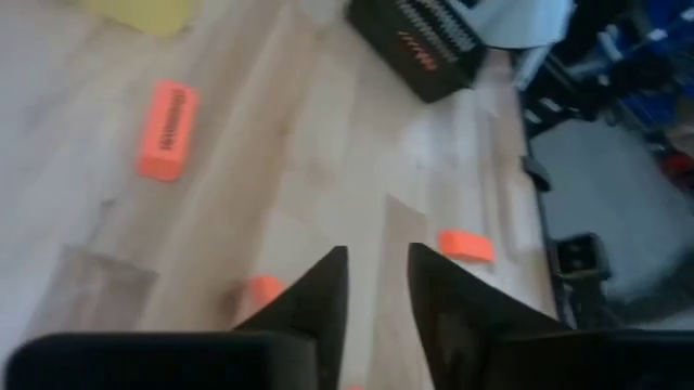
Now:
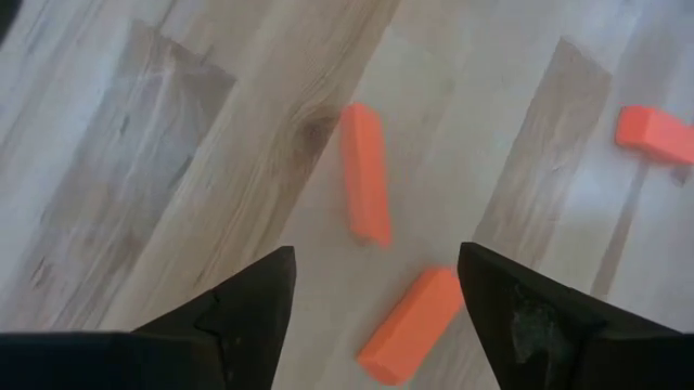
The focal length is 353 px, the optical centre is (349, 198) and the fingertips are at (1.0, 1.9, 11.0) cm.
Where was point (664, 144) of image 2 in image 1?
[470, 251]
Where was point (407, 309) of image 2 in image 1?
out of view
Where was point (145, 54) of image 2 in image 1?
[76, 271]
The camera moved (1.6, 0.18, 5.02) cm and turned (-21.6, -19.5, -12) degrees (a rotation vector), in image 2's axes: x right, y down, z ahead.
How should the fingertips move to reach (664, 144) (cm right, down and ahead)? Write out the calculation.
Match in image 1: (470, 251)
Lens distortion: small, but the parallax is too slight for a reliable depth
Estimated depth ~ 20.4 cm
Right of the camera ~ 18.5 cm
Down from the camera ~ -3.2 cm
Offset = (right, down, depth) - fingertips = (18.5, -3.2, 20.4) - (1.0, 1.9, 11.0) = (17.5, -5.1, 9.4) cm
Between the fingers? no
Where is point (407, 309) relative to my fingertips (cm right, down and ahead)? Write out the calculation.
Match in image 1: out of view, so can't triangulate
Estimated depth ~ 15.7 cm
Right of the camera = (x - centre x) * depth / focal length = (407 - 349) * 15.7 / 353 = 2.6 cm
Down from the camera = (y - centre y) * depth / focal length = (309 - 198) * 15.7 / 353 = 4.9 cm
Offset = (right, down, depth) - fingertips = (2.6, 4.9, 15.7) - (1.0, 1.9, 11.0) = (1.6, 3.0, 4.7) cm
Between the fingers? no
